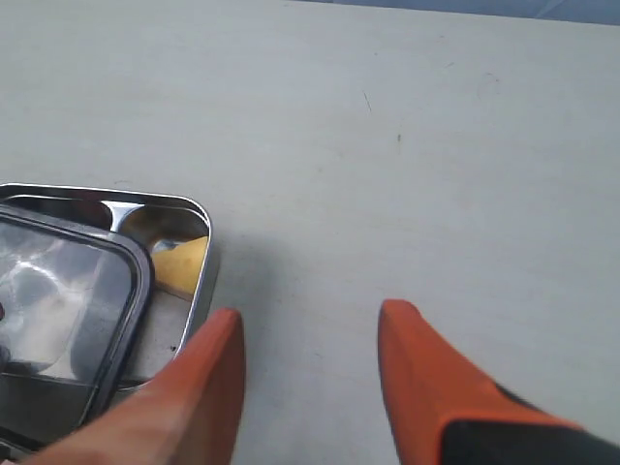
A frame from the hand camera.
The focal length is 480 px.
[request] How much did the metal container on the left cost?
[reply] The photo gives no way to tell what it cost.
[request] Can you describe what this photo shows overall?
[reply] Two orange gripper fingers reach in from the bottom edge over a pale, mostly bare surface. On the left are shiny metal containers with dark rims, one partly overlapping the other, and a yellow object is partly visible inside. A thin strip of blue runs along the top right edge.
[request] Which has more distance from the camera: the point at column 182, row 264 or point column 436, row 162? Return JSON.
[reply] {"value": "point column 436, row 162"}
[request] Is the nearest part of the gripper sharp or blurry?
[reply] Somewhat blurry
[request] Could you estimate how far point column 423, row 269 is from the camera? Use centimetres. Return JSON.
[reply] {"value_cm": 41.1}
